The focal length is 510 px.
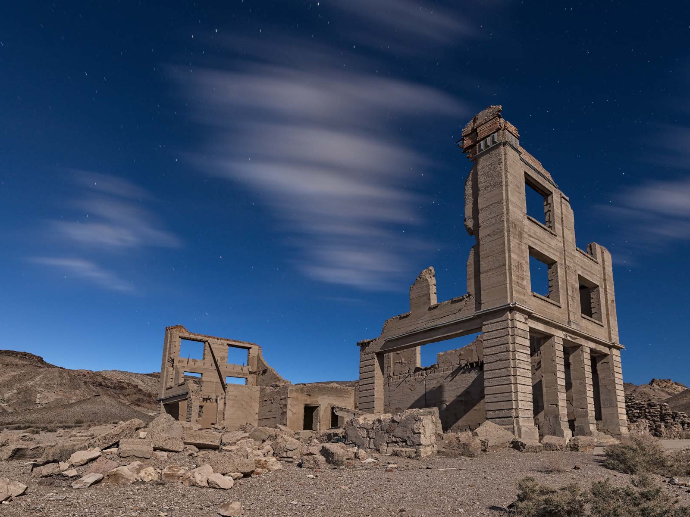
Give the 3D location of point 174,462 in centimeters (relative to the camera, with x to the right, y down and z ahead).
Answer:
(-334, 401, 1003)

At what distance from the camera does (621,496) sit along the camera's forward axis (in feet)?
20.7

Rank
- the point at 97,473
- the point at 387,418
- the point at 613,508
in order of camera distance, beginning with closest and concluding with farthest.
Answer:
the point at 613,508, the point at 97,473, the point at 387,418

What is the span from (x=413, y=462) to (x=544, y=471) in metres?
2.49

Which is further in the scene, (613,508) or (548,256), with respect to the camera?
(548,256)

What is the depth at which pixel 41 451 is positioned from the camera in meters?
12.2

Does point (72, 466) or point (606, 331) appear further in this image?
point (606, 331)

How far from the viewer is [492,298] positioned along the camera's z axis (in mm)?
18287

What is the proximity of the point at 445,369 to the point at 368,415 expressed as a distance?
1149 centimetres

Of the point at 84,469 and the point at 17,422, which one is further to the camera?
the point at 17,422

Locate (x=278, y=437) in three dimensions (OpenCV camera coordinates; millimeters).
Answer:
(-1546, 4201, 11924)

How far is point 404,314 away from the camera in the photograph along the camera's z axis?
2204cm

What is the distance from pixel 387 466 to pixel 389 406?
58.5ft

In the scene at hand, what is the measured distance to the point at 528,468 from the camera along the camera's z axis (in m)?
10.1

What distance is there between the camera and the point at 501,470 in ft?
32.0

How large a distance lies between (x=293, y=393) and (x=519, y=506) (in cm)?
2340

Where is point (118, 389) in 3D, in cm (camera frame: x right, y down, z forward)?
(-3088, 1791, 6955)

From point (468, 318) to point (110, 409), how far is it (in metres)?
34.1

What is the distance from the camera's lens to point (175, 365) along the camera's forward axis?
3768cm

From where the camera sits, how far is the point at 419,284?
21916 mm

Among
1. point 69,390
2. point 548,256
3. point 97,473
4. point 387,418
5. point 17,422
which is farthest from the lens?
point 69,390

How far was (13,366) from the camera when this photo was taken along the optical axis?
61.4 m

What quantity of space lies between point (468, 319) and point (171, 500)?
551 inches
